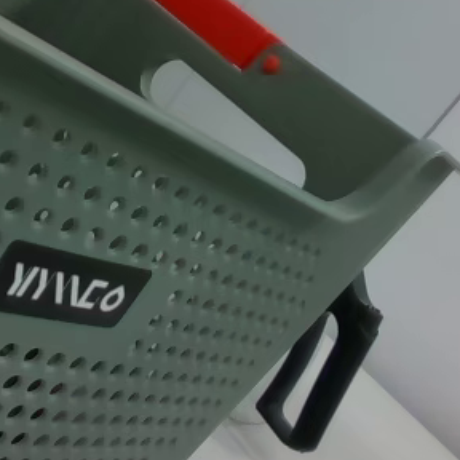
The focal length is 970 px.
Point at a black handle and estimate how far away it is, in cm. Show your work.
Pixel: (360, 318)
Edge pixels: (279, 436), (367, 297)
Size in the image = √((367 − 279)² + (436 − 297)²) = 165 px
Real size ≈ 9.3 cm
Depth = focal length × real size ÷ size in the image = 970 × 9.3 ÷ 165 = 54.7 cm
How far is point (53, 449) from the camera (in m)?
0.310
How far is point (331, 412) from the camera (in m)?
0.539
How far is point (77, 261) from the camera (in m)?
0.255
